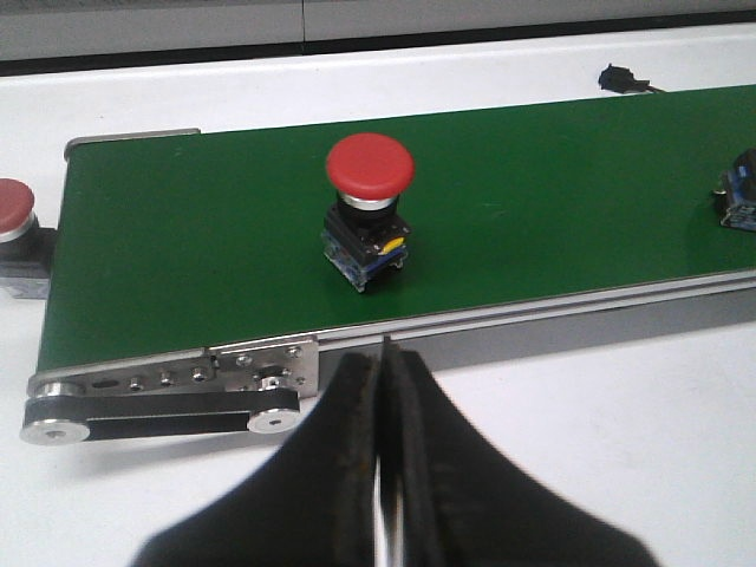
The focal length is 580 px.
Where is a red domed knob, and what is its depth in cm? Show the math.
Position in the image: (369, 165)
Edges: (326, 166), (414, 166)
Size in pixels = 414 - 326 = 88 px
True size ≈ 3.7 cm
Depth = focal length · true size / size in pixels = 580 · 3.7 / 88 = 24.4 cm
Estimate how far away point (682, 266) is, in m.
0.321
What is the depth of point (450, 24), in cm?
53.7
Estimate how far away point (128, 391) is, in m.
0.277
